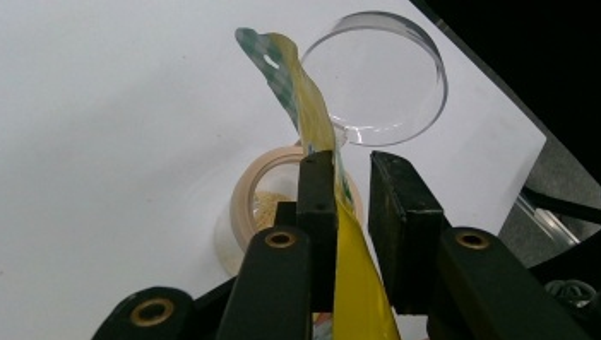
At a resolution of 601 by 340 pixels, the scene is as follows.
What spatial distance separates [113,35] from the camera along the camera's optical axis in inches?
12.57

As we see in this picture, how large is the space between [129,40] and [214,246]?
0.626 ft

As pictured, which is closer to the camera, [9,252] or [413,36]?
[413,36]

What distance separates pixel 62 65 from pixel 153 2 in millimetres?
99

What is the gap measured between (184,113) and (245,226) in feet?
0.50

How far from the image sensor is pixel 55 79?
291 millimetres

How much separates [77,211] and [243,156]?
0.417 ft

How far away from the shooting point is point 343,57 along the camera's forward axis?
0.631ft

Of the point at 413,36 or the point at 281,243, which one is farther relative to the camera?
the point at 413,36

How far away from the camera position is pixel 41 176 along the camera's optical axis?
264 mm

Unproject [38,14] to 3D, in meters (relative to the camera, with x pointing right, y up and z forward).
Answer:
(-0.208, 0.124, 0.305)

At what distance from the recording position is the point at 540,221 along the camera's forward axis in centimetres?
129.5

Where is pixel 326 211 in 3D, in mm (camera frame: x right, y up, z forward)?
(6, -9, 82)

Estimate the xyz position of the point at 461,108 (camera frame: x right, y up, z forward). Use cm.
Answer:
(18.7, 7.1, 42.4)

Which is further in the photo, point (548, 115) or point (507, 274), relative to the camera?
point (548, 115)

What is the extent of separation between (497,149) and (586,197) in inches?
49.88

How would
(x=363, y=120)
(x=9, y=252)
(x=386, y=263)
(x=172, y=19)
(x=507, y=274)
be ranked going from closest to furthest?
(x=507, y=274)
(x=386, y=263)
(x=363, y=120)
(x=9, y=252)
(x=172, y=19)

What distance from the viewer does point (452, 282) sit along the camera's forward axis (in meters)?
0.07

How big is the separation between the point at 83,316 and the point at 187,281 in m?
0.07

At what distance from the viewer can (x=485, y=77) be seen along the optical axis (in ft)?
1.50

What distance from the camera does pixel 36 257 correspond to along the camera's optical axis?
0.807ft

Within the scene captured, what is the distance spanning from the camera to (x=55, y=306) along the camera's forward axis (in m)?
0.24

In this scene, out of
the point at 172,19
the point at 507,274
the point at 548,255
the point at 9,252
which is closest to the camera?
the point at 507,274
